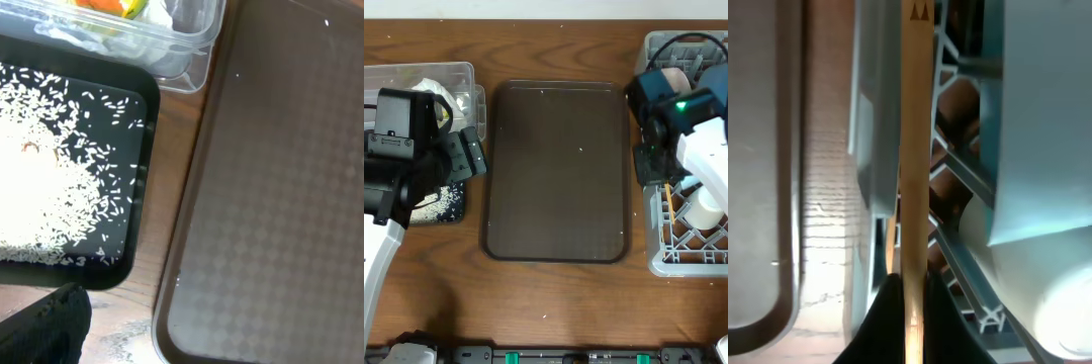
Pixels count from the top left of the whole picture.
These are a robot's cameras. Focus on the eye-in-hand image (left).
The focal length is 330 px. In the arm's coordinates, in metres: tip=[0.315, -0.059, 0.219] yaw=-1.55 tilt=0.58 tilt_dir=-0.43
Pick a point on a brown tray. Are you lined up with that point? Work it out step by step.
Brown tray: at (325, 182)
Going straight down, the gripper lands at: (158, 231)
Error right in the picture ≈ 0.178 m
Error up in the picture ≈ 0.051 m
Picture right, in the arm's axes = (cos(yaw), sin(yaw)) = (cos(-1.55), sin(-1.55)) = (0.021, -1.000)
Picture up, in the arm's axes = (-sin(yaw), cos(yaw)) = (1.000, 0.021)
Move = error right * picture right + error up * picture up = 0.178 * (0.021, -1.000) + 0.051 * (1.000, 0.021) = (0.055, -0.177) m
Goal = tip + move = (0.315, -0.059) + (0.055, -0.177) = (0.370, -0.236) m
Length of the move = sqrt(0.055^2 + (-0.177)^2) = 0.185 m
Lined up (within 0.02 m)? 0.185 >= 0.02, so no
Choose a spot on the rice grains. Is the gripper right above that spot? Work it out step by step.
Rice grains: at (11, 182)
Going straight down, the gripper lands at: (158, 231)
Error right in the picture ≈ -0.127 m
Error up in the picture ≈ 0.044 m
Picture right, in the arm's axes = (cos(yaw), sin(yaw)) = (cos(-1.55), sin(-1.55)) = (0.021, -1.000)
Picture up, in the arm's axes = (-sin(yaw), cos(yaw)) = (1.000, 0.021)
Move = error right * picture right + error up * picture up = -0.127 * (0.021, -1.000) + 0.044 * (1.000, 0.021) = (0.041, 0.128) m
Goal = tip + move = (0.315, -0.059) + (0.041, 0.128) = (0.356, 0.069) m
Length of the move = sqrt(0.041^2 + 0.128^2) = 0.134 m
Lined up (within 0.02 m)? 0.134 >= 0.02, so no
